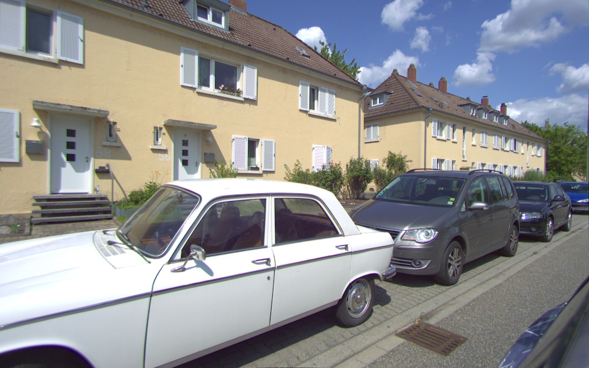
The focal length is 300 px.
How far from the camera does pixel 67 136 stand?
353 inches

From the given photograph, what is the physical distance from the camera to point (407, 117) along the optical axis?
2299 cm

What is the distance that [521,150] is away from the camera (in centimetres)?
3361

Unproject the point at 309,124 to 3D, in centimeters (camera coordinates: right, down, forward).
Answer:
(90, -262, 1479)

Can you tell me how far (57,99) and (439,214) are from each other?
33.0ft

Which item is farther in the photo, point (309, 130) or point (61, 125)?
point (309, 130)

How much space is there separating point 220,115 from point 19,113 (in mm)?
5881

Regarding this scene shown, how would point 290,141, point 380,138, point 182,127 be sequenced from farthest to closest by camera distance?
1. point 380,138
2. point 290,141
3. point 182,127

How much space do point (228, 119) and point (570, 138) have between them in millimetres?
49693

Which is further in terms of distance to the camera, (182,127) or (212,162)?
(212,162)

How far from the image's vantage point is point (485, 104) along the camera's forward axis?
36.4 metres

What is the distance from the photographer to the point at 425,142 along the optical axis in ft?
73.0

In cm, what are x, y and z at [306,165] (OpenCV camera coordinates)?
(80, -71, 1476)

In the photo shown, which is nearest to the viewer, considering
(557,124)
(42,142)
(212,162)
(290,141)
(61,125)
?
(42,142)

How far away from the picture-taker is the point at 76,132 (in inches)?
358

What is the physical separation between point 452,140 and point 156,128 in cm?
2269

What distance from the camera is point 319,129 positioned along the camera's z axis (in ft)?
50.1

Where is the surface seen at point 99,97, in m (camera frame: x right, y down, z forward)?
(-5.83, -2.44, 9.27)

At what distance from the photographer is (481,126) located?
2771 centimetres

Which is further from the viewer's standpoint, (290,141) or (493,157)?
(493,157)

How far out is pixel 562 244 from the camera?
23.3 ft

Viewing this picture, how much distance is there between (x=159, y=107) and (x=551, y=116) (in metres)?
59.2

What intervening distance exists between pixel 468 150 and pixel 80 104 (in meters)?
27.6
